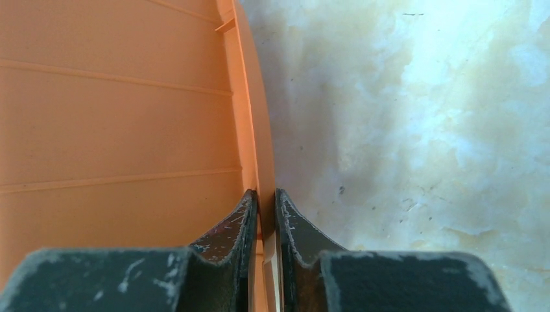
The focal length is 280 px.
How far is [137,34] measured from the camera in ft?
0.486

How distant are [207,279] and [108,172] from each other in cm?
11.8

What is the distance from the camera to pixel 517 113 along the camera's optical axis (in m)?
0.164

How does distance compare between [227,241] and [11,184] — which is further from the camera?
[11,184]

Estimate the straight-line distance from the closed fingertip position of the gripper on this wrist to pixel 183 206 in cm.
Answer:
4.8

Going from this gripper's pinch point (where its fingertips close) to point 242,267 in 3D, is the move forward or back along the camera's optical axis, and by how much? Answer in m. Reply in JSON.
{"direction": "back", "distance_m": 0.074}

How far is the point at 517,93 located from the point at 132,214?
0.228m

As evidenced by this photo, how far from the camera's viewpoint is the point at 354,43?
7.96 inches

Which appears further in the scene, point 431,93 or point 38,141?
point 431,93

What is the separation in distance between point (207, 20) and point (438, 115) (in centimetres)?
15.8

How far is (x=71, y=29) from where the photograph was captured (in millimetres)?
131

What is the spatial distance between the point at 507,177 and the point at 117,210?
0.726ft

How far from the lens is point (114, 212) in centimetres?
13.8

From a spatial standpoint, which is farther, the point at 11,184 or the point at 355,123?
the point at 355,123

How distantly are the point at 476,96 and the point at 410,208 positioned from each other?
8.2 cm

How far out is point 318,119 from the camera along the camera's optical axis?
0.214 meters

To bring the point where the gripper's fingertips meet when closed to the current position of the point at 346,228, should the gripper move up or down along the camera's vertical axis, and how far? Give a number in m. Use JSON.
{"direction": "down", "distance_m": 0.032}

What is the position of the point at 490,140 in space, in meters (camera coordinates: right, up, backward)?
(0.132, 0.011, -0.170)

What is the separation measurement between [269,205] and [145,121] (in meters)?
0.080

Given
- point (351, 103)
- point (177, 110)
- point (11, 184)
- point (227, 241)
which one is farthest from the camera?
point (351, 103)

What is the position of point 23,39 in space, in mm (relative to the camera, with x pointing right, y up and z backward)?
(-110, 52, -122)

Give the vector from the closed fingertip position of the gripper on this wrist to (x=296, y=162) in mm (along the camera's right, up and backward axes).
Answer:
(21, 17, -73)

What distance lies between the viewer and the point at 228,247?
7.6cm

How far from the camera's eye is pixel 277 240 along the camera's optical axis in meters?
0.135

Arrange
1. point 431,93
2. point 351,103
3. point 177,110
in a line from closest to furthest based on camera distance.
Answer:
point 177,110 < point 431,93 < point 351,103

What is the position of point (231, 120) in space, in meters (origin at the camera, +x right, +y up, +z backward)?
(-0.027, 0.023, -0.175)

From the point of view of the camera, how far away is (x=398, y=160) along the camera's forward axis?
0.629ft
